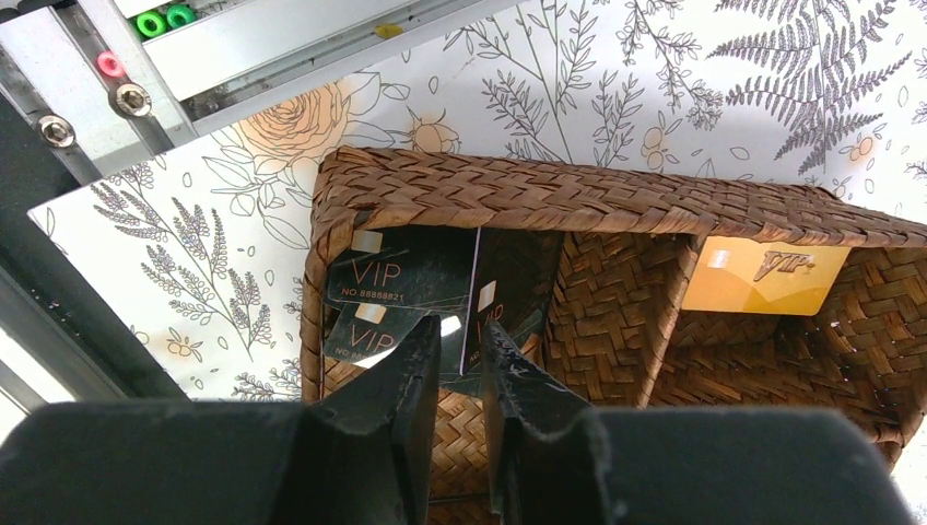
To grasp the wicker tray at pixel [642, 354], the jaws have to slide right.
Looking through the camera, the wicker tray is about 15.7 cm away.
